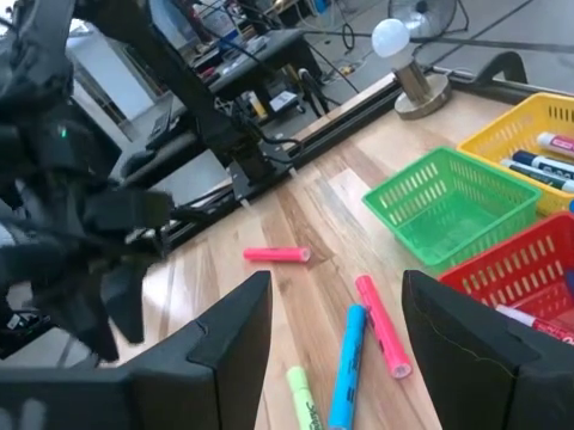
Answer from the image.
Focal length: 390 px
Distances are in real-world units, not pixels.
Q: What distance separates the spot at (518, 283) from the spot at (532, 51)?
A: roughly 2733 mm
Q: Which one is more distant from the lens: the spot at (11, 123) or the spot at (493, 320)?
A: That's the spot at (11, 123).
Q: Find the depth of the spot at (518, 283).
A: Maybe 304 mm.
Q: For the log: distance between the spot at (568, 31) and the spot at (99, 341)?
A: They're about 3073 mm apart.
